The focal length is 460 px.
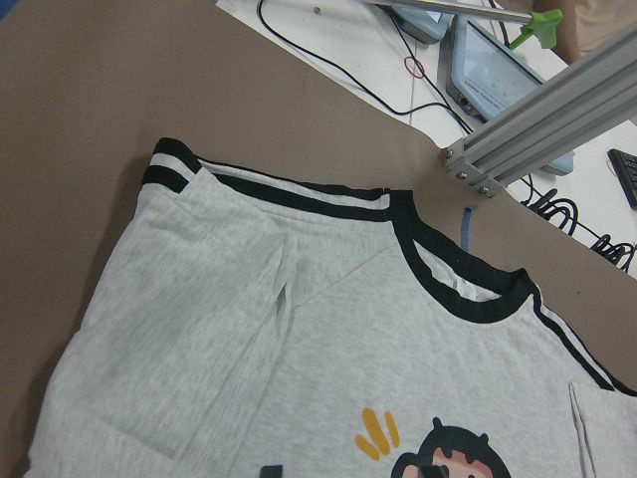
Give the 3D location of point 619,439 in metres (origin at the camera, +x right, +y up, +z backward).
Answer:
(0.292, -0.192, -0.447)

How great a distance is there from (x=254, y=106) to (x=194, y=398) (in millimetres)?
222

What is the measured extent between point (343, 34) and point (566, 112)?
0.372 meters

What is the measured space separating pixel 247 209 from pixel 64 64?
0.476 ft

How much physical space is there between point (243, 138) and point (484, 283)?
0.826 ft

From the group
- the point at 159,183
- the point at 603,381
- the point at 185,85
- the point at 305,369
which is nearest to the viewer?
the point at 159,183

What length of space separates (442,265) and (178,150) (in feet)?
0.796

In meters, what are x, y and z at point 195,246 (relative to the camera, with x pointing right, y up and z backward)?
(-0.073, -0.003, -0.274)

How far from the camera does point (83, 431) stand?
0.204 m

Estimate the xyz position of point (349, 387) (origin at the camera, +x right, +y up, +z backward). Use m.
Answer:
(0.021, -0.097, -0.308)

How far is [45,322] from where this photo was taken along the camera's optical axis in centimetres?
23.1

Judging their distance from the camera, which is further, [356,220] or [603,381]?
[603,381]

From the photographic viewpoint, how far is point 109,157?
0.282 meters

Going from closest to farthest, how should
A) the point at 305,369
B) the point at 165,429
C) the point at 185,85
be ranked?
the point at 165,429, the point at 305,369, the point at 185,85

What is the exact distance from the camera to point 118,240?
26.7 cm

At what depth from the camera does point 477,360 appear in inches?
15.16

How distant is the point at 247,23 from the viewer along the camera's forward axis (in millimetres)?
557

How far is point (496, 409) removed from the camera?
1.235ft

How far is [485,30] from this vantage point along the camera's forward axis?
0.841 m

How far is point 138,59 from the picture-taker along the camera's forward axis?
32.0 cm

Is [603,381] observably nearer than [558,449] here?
No

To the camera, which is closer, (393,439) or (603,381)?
(393,439)

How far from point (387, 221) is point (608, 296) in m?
0.347
